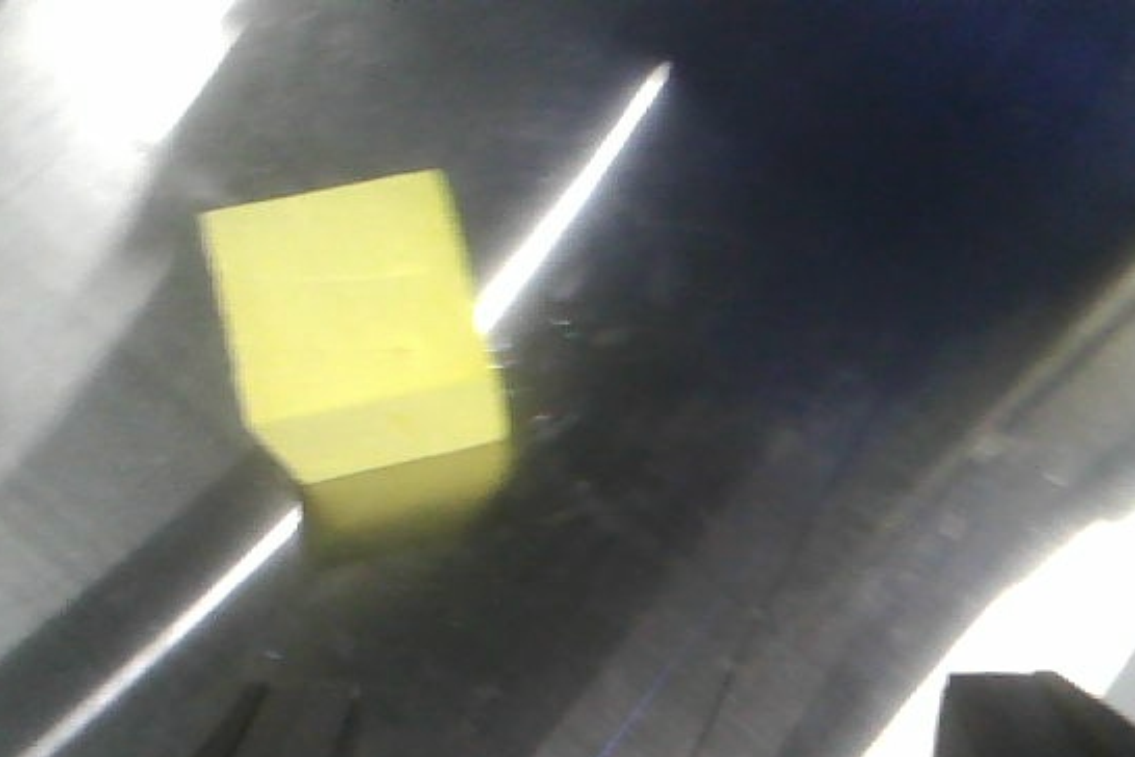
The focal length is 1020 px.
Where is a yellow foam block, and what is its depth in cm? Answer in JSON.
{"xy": [364, 373], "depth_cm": 25.8}
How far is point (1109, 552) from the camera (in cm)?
33.6
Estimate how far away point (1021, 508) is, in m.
0.337
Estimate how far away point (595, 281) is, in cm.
33.9
